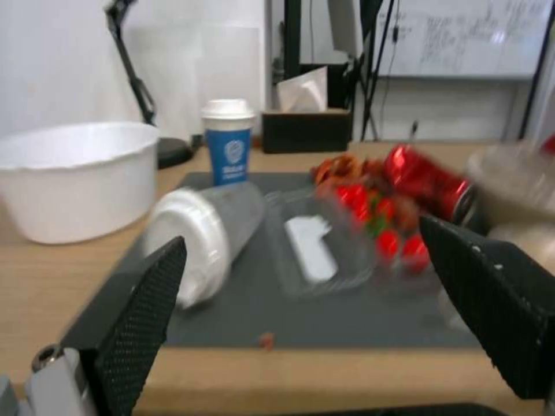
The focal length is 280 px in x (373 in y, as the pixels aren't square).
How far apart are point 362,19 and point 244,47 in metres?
0.747

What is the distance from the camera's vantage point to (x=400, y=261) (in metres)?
0.304

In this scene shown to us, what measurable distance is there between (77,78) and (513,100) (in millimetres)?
3441

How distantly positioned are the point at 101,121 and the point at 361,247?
2.660ft

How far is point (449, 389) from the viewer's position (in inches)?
8.47

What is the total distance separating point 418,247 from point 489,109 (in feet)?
10.209

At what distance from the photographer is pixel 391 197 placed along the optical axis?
432 mm

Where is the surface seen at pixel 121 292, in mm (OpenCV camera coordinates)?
(-45, 18, 82)

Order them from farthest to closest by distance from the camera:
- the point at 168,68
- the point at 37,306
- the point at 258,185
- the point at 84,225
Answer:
the point at 168,68
the point at 258,185
the point at 84,225
the point at 37,306

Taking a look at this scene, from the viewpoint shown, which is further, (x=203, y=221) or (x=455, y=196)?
(x=455, y=196)

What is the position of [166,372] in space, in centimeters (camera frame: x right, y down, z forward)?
(-9.1, 10.0, 22.9)

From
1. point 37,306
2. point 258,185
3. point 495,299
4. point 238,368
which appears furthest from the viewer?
point 258,185

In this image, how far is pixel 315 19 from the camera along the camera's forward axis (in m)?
2.268

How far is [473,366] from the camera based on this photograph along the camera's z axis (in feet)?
0.757

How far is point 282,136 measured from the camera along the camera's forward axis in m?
0.711

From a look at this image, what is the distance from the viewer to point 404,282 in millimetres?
316

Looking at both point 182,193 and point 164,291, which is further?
point 182,193

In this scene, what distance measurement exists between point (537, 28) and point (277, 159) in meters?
2.849

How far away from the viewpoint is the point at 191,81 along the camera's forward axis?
78.1 centimetres

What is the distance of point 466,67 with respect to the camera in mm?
2361

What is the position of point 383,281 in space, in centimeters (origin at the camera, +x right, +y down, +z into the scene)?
(12.0, 6.1, 31.8)

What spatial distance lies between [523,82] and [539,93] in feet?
0.543

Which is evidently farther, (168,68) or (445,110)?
(445,110)
